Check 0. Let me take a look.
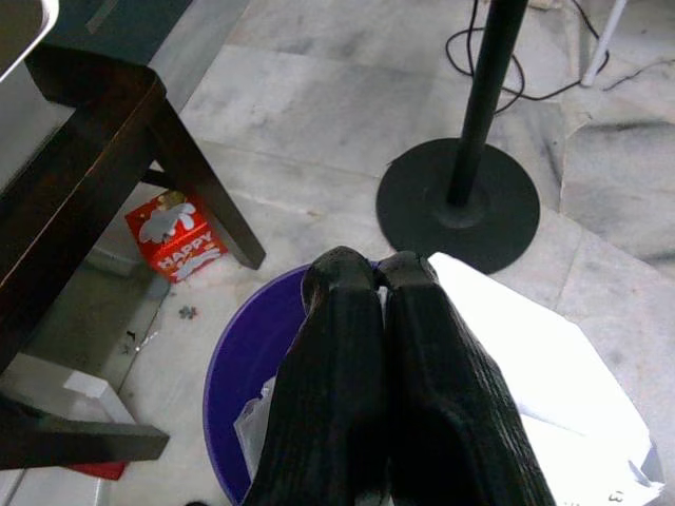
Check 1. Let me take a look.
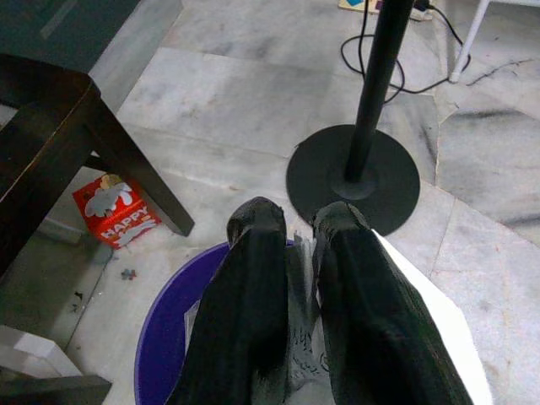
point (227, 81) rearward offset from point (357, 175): 20.4 cm
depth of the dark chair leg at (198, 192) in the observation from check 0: 54.6 cm
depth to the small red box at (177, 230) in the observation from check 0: 69.7 cm
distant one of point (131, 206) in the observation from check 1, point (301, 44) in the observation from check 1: point (301, 44) in the observation from check 1
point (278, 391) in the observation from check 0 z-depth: 6.2 cm
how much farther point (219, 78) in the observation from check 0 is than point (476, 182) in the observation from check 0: 20.3 cm
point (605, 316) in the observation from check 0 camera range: 69.0 cm
